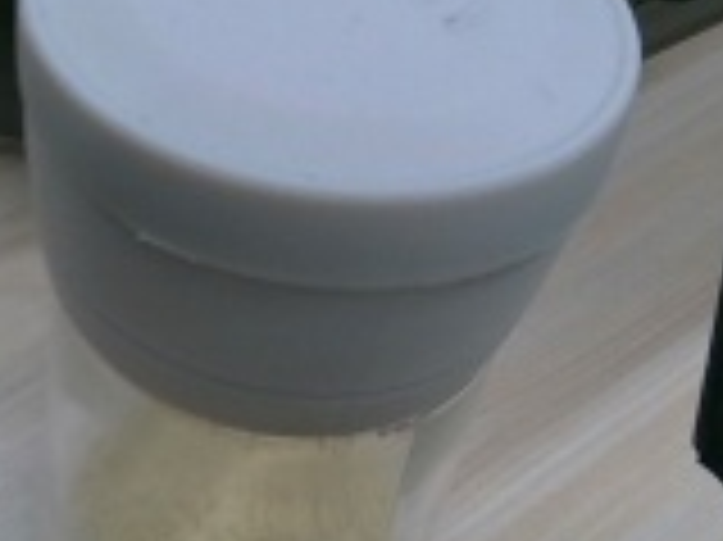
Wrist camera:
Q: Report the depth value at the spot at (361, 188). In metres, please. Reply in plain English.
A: Seen from the camera, the spot at (361, 188) lies at a depth of 0.08 metres.
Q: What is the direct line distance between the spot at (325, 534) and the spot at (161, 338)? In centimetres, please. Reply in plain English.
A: From the spot at (325, 534) to the spot at (161, 338) it is 4 centimetres.
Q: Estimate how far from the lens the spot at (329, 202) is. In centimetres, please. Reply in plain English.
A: From where the picture was taken, the spot at (329, 202) is about 8 centimetres away.
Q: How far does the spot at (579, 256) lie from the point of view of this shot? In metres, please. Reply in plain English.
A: Along the camera's viewing axis, the spot at (579, 256) is 0.26 metres out.
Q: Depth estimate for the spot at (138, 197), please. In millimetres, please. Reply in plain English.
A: Looking through the camera, the spot at (138, 197) is about 80 millimetres away.
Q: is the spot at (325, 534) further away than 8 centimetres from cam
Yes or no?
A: Yes.
